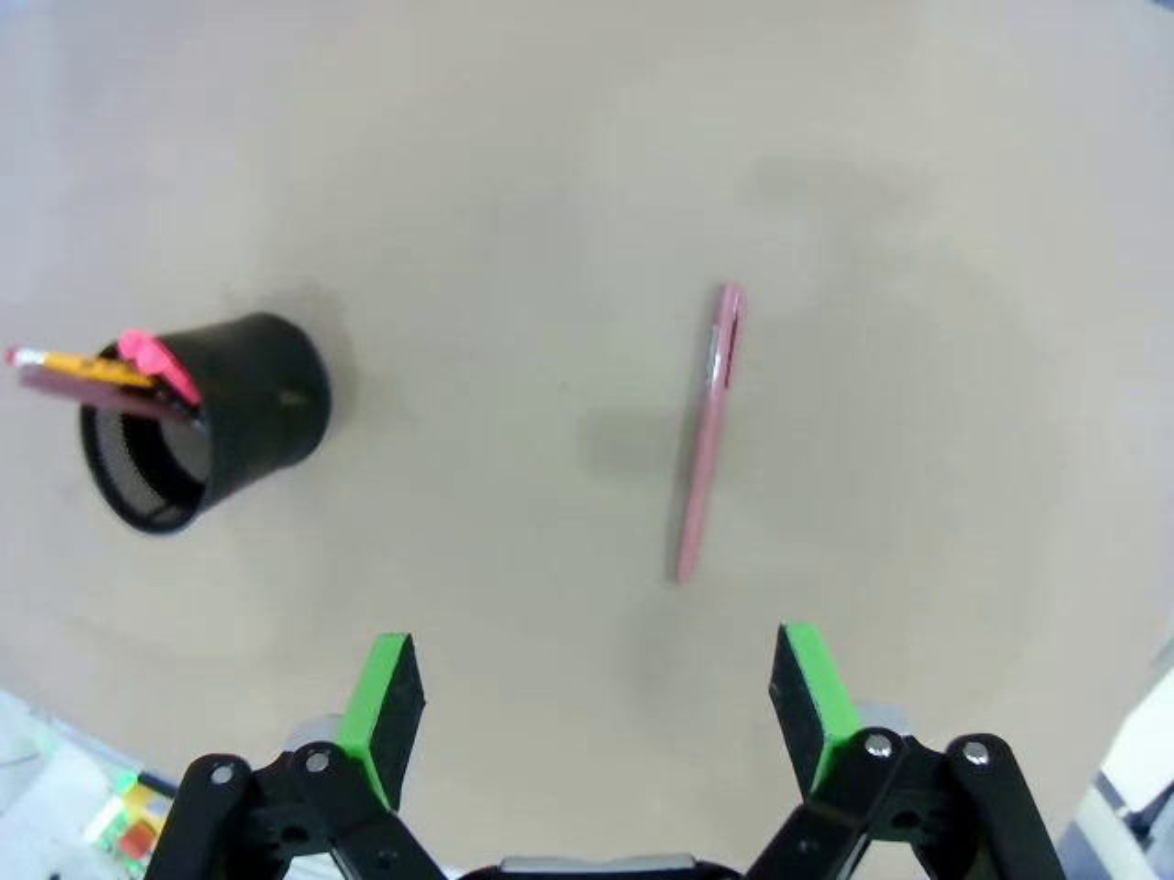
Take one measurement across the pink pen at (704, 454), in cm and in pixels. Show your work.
Real span ≈ 14.0 cm
Endpoints: (684, 581), (732, 284)
Span in the image = √((732 - 684)² + (581 - 284)²) = 301 px
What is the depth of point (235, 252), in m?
0.306
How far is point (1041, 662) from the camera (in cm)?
30.6
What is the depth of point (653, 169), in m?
0.272
